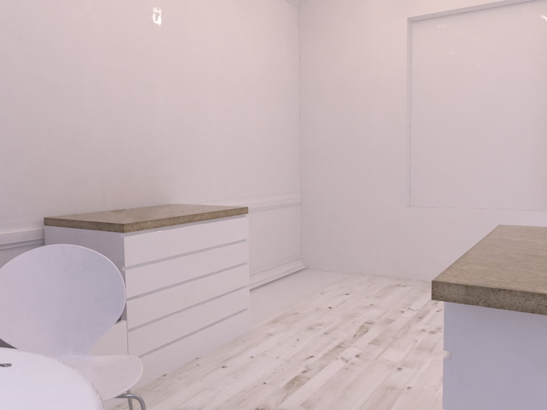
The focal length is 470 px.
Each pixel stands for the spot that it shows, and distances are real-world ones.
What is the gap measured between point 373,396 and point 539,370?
4.27 ft

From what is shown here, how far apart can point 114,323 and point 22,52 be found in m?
1.69

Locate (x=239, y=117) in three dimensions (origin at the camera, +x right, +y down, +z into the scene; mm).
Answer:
(-300, -774, 4196)

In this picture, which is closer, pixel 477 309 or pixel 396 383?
pixel 477 309

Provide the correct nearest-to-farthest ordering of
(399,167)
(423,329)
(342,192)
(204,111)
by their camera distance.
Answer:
1. (423,329)
2. (204,111)
3. (399,167)
4. (342,192)

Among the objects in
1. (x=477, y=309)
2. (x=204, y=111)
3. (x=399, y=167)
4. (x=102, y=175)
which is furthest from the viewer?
(x=399, y=167)

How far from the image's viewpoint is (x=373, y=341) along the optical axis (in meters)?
2.99

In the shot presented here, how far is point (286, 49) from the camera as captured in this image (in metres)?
4.84

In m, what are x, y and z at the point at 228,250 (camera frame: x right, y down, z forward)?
(-0.28, 0.28, 2.98)

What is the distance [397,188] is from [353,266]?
3.06 ft

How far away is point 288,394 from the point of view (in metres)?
2.31

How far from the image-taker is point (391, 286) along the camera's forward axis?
4.33 meters

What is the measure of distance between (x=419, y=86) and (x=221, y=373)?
3.32m

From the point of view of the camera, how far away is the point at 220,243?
2911 millimetres

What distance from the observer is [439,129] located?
4.48m

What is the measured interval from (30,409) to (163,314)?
1586 millimetres

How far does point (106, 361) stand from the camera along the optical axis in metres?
1.66

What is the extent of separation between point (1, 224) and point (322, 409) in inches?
73.5

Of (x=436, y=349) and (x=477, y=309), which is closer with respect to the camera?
(x=477, y=309)

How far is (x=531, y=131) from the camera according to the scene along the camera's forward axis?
4.07 meters

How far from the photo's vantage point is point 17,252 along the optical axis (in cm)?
255

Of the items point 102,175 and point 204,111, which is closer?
point 102,175

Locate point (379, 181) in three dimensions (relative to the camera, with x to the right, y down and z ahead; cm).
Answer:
(104, -23, 469)
